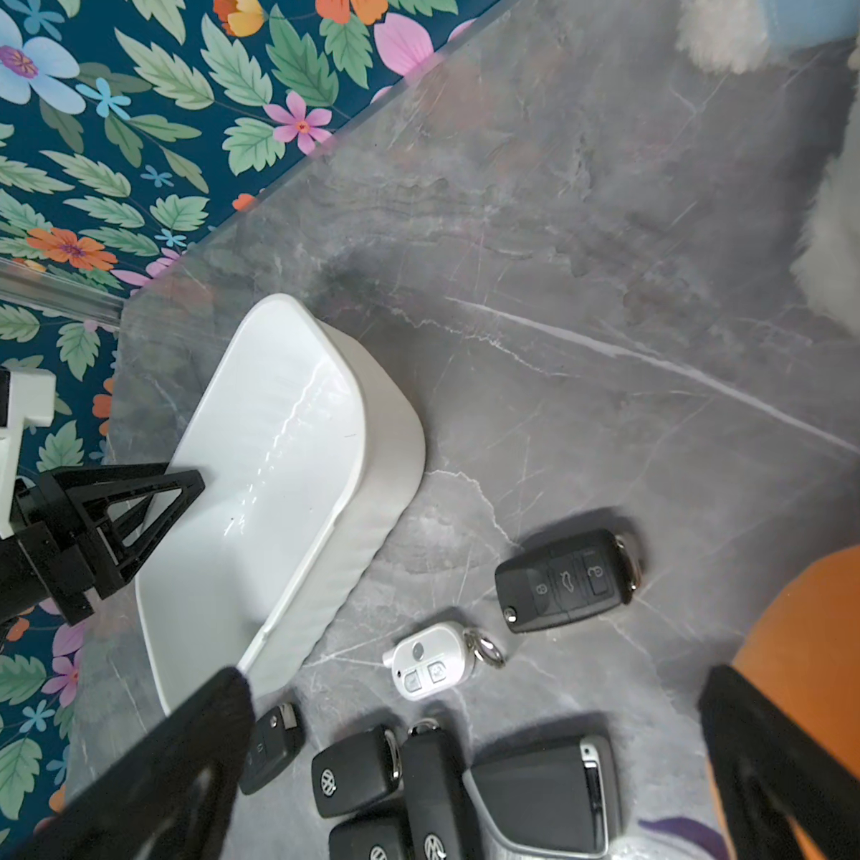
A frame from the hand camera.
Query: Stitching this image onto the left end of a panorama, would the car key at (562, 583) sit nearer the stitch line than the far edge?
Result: Yes
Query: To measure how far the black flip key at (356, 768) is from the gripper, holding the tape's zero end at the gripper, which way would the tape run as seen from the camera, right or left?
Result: Left
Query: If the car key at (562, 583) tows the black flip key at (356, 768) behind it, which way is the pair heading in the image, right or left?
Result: Right
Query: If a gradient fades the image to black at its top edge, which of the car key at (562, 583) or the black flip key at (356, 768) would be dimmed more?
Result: The car key
